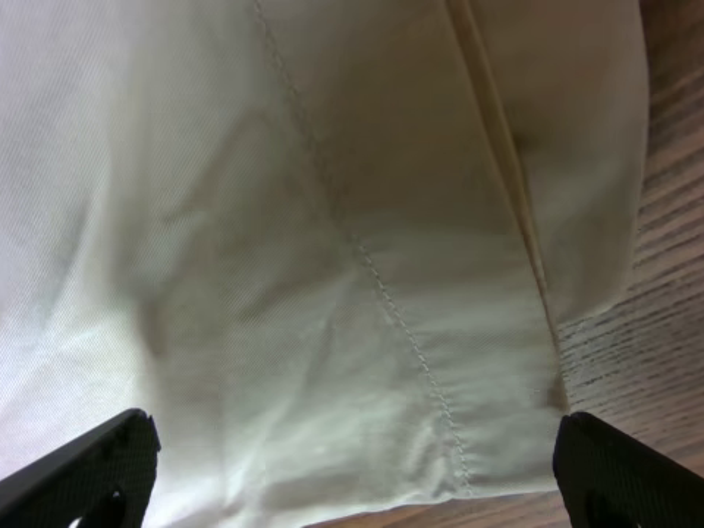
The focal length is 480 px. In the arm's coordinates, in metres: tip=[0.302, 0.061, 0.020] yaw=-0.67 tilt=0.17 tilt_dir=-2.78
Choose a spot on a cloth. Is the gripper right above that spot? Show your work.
Cloth: at (220, 239)
Spot straight below the gripper: (364, 343)
Offset right in the picture ≈ -0.034 m
Offset up in the picture ≈ 0.027 m
Picture right, in the arm's axes = (cos(yaw), sin(yaw)) = (cos(-0.67), sin(-0.67)) = (0.784, -0.621)
Picture up, in the arm's axes = (-sin(yaw), cos(yaw)) = (0.621, 0.784)
Move = offset right · picture right + offset up · picture up = -0.034 · (0.784, -0.621) + 0.027 · (0.621, 0.784) = (-0.010, 0.042) m
Goal = tip + move = (0.302, 0.061) + (-0.010, 0.042) = (0.292, 0.103) m
Length of the move = √((-0.010)² + 0.042²) = 0.043 m
Lined up (within 0.02 m)? 0.043 ≥ 0.02, so no
